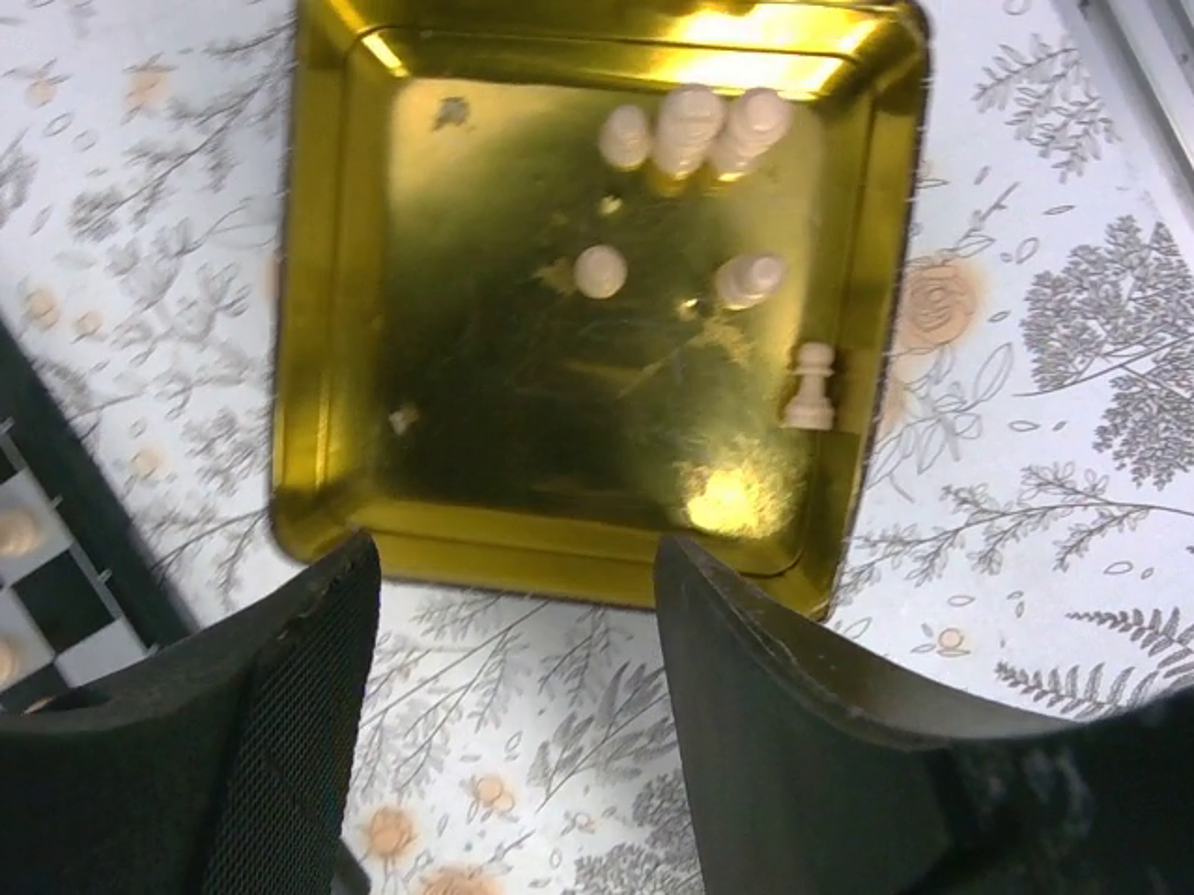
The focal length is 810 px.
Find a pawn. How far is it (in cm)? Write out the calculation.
Pixel: (810, 410)
Edge pixels: (807, 429), (810, 343)
Apparent size = sqrt((810 - 807)**2 + (429 - 343)**2) = 86 px
Physical size ~ 2.7 cm
Depth = focal length * physical size / apparent size = 810 * 2.7 / 86 = 25.4 cm
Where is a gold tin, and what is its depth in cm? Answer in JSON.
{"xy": [524, 426], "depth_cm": 27.9}
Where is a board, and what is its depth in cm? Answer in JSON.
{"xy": [71, 600], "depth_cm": 29.1}
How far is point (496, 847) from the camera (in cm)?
30.7
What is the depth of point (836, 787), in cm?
6.5
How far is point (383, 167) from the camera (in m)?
0.269
